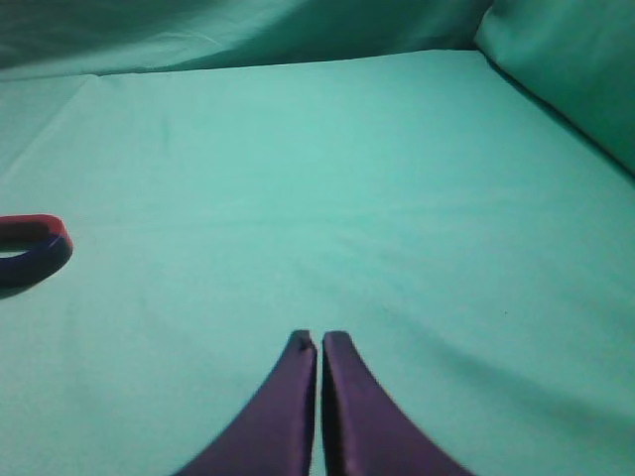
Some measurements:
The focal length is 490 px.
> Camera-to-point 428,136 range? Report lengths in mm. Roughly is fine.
470 mm
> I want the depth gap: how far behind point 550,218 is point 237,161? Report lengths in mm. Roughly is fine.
90 mm
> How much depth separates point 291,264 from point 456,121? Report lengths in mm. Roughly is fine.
149 mm
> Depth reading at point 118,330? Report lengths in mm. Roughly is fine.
297 mm
